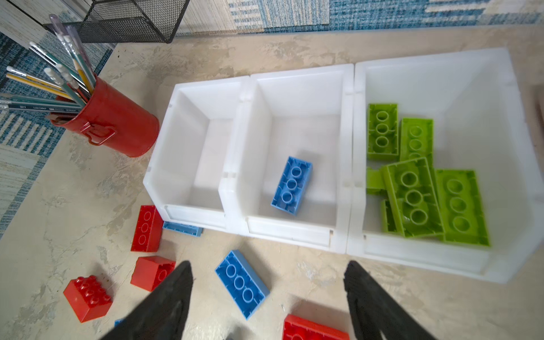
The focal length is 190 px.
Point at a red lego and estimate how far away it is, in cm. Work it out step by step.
Position in the image: (87, 298)
Opposite edges: (77, 278), (99, 317)
Span in pixels = √((99 - 77)² + (317 - 278)²) = 45 px
Physical span ≈ 6.5 cm
Distance = focal length · physical span / span in pixels = 190 · 6.5 / 45 = 27.4 cm
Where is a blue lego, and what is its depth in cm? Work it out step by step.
Position in the image: (248, 291)
Opposite edges: (229, 292), (255, 273)
Span in pixels = √((255 - 229)² + (292 - 273)²) = 32 px
Physical span ≈ 3.7 cm
Distance = focal length · physical span / span in pixels = 190 · 3.7 / 32 = 22.0 cm
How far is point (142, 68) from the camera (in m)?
0.468
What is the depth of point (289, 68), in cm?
32.9
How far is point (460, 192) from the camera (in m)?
0.174
